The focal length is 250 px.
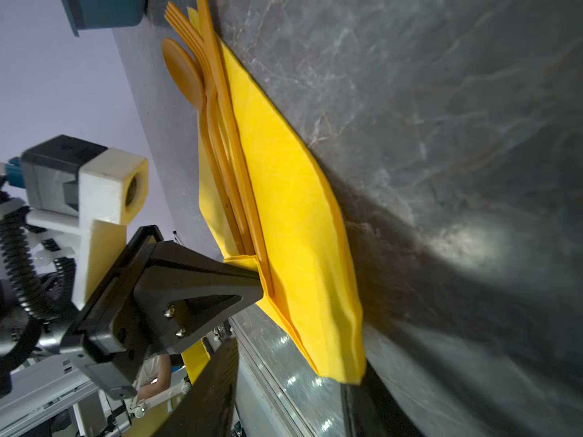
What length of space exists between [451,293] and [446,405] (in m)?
0.04

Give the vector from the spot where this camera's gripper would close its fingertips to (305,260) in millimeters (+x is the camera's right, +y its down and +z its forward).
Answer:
(10, -28, 29)

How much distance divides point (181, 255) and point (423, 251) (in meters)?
0.16

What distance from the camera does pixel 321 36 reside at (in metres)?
0.08

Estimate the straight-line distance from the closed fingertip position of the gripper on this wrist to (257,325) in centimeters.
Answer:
17.2

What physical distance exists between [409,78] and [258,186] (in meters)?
0.10

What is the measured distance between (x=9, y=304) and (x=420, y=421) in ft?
0.78

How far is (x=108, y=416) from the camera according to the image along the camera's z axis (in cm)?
75.5

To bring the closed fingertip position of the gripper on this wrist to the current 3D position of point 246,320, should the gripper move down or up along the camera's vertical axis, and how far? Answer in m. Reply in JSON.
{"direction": "down", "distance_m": 0.063}

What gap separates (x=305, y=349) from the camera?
0.15 metres

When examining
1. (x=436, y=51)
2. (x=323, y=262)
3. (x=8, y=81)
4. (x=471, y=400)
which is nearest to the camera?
(x=436, y=51)

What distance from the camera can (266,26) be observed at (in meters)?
0.10

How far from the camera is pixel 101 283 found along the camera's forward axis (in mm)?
158

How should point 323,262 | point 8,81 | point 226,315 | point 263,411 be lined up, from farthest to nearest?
point 8,81 > point 263,411 > point 226,315 > point 323,262

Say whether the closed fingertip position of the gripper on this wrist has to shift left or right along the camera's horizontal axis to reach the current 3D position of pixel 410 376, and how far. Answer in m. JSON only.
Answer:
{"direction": "right", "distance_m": 0.048}

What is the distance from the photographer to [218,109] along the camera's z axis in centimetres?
15.5

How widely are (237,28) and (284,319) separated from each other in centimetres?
16.2

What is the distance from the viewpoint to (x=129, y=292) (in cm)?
14.9

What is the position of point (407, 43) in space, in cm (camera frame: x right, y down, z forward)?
(2.9, -4.0, 5.9)

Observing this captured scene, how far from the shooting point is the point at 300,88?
0.311 ft

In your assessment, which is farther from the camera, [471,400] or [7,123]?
[7,123]

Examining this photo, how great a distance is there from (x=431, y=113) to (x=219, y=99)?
120 millimetres

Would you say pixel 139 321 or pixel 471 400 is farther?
pixel 139 321

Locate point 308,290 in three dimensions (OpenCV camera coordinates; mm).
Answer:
(9, 35, 130)

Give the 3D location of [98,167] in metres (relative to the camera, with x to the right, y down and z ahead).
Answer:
(-0.097, -0.024, 0.121)

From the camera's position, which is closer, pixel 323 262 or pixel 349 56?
pixel 349 56

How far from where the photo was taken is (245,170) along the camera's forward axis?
6.05 inches
